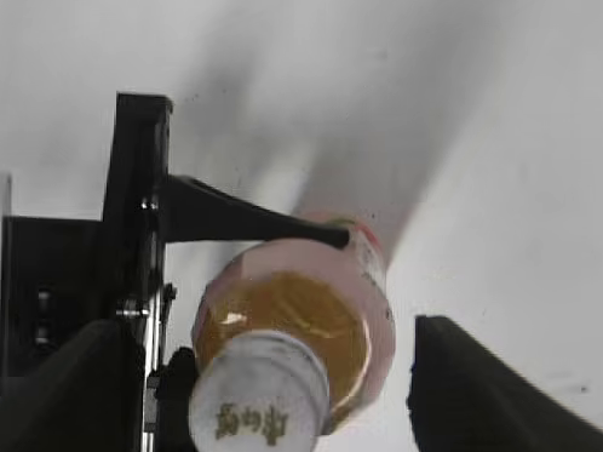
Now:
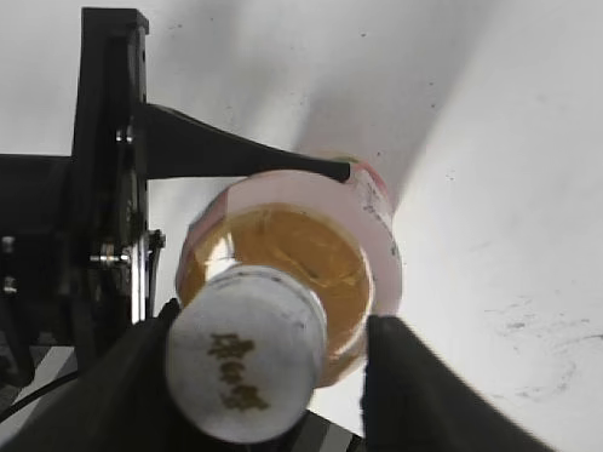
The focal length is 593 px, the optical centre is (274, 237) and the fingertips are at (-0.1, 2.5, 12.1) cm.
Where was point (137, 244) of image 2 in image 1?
[154, 297]
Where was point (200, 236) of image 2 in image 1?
[217, 297]
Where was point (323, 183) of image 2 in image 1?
[325, 251]
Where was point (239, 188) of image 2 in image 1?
[251, 255]
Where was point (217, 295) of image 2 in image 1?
[233, 355]
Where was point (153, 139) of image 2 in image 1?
[175, 207]
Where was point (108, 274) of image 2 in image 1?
[128, 325]
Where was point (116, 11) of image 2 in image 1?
[148, 97]
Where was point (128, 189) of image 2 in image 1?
[149, 249]
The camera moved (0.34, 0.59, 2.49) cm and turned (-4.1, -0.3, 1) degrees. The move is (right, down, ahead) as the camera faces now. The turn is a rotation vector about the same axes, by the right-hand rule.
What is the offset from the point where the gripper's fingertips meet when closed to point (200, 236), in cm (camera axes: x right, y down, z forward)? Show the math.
In image 1: (217, 297)
Lens distortion: small
Corrected for the turn = (217, 297) rotated by (4.1, 0.3, -1) degrees = (221, 255)
Shift in x = 221 − 200 = 21 px
Pixels from centre = 221 − 274 = -53 px
Depth = (focal length × move right − pixels from centre × move ahead) ÷ shift = (593 × 0.34 − (-53) × 2.49) ÷ 21 = (201.62 − (-131.97)) ÷ 21 = 333.59 ÷ 21 = 15.9 cm
Right of the camera = (x − centre x) × depth ÷ focal length = (200 − 274) × 15.9 ÷ 593 = -2.0 cm
Down from the camera = (y − centre y) × depth ÷ focal length = (236 − 237) × 15.9 ÷ 593 = 0.0 cm
Offset = (right, down, depth) − fingertips = (-2.0, 0.0, 15.9) − (-0.1, 2.5, 12.1) = (-1.9, -2.5, 3.8) cm
Between the fingers? no
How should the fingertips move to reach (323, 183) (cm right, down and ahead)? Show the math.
In image 1: (325, 251)
Lens distortion: small
Corrected for the turn = (325, 251) rotated by (4.1, 0.3, -1) degrees = (328, 208)
Shift in y = 208 − 183 = 25 px
Pixels from centre = 208 − 237 = -29 px
Depth = (focal length × move down − pixels from centre × move ahead) ÷ shift = (593 × 0.59 − (-29) × 2.49) ÷ 25 = (349.87 − (-72.21)) ÷ 25 = 422.08 ÷ 25 = 16.9 cm
Right of the camera = (x − centre x) × depth ÷ focal length = (323 − 274) × 16.9 ÷ 593 = 1.4 cm
Down from the camera = (y − centre y) × depth ÷ focal length = (183 − 237) × 16.9 ÷ 593 = -1.5 cm
Offset = (right, down, depth) − fingertips = (1.4, -1.5, 16.9) − (-0.1, 2.5, 12.1) = (1.5, -4.0, 4.8) cm
Between the fingers? no
